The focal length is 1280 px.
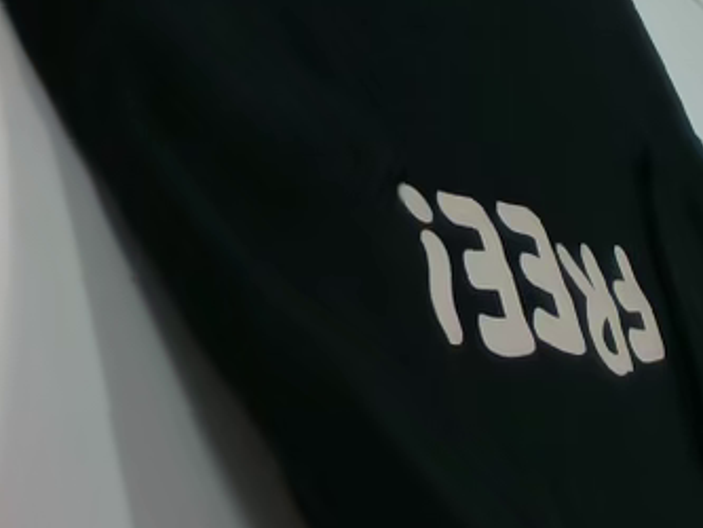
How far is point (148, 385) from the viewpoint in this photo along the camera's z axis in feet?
0.821

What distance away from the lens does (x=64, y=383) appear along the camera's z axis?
23.3 cm

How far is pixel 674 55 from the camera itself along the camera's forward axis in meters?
0.749

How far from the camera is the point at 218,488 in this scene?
0.254 metres

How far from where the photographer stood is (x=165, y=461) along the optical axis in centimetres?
24.5

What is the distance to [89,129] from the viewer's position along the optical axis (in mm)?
270

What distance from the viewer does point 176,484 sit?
0.802 ft
